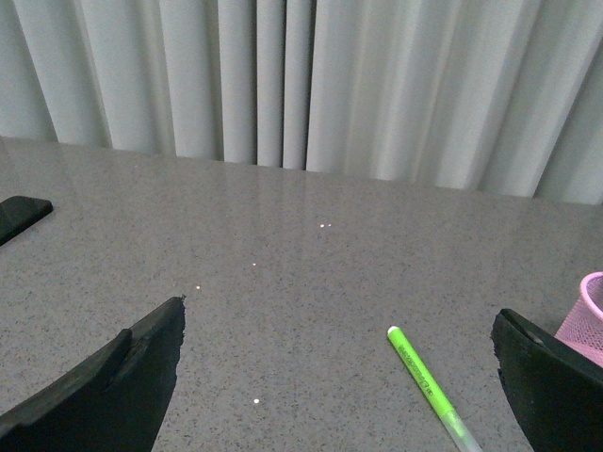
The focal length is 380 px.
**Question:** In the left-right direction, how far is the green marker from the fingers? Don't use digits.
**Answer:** twelve centimetres to the right

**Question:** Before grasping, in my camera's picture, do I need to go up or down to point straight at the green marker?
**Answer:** down

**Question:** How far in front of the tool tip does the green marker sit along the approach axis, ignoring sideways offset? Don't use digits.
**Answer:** ten centimetres

